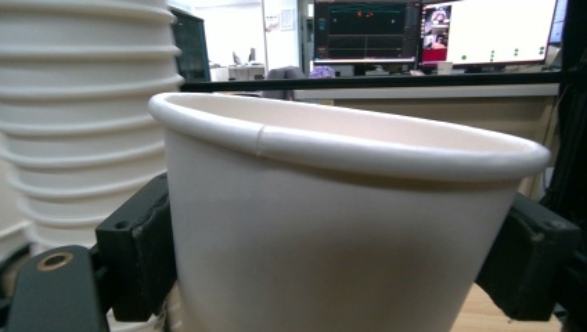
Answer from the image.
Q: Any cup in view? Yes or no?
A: Yes
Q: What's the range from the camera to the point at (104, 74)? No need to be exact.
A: About 123 millimetres
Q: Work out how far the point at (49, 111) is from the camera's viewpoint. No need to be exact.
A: About 119 millimetres
